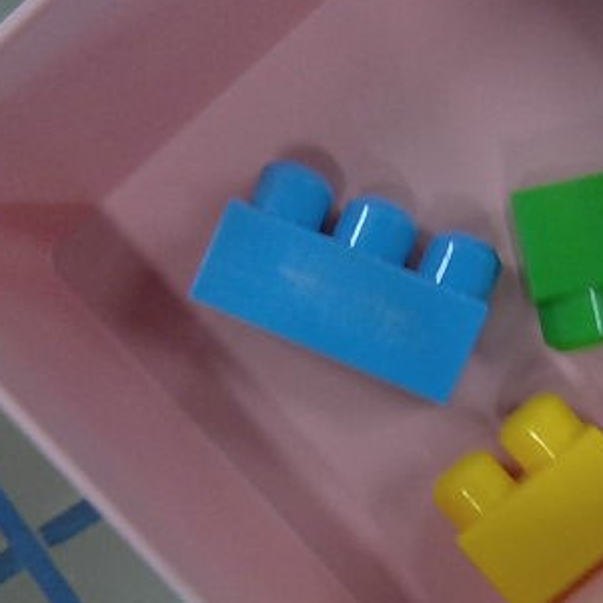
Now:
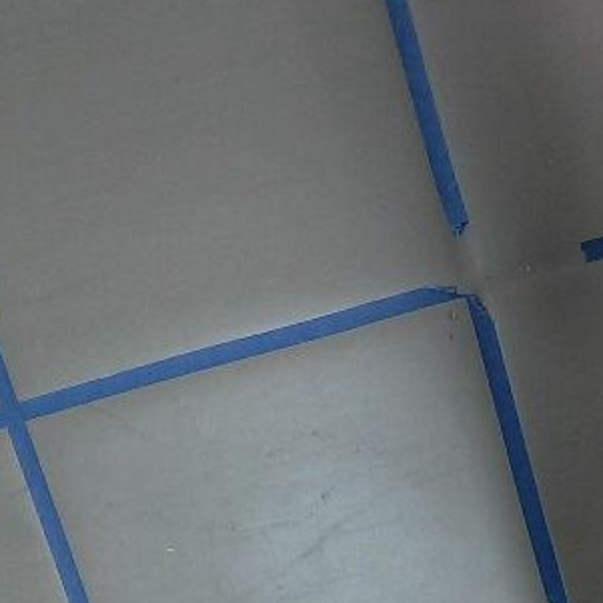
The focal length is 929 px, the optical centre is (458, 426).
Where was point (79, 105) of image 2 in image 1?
out of view
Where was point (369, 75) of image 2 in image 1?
out of view
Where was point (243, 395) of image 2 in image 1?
out of view
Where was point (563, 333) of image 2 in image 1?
out of view
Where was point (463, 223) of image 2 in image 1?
out of view
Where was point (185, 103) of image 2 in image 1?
out of view
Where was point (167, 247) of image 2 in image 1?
out of view
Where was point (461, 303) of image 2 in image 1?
out of view
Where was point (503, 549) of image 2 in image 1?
out of view
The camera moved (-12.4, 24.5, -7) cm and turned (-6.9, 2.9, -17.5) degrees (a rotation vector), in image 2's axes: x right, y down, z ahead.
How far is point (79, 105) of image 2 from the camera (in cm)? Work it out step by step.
Same point in image 1: out of view, so can't triangulate
Depth ≈ 44.3 cm
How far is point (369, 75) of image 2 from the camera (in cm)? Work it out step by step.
Same point in image 1: out of view, so can't triangulate
Depth ≈ 44.1 cm
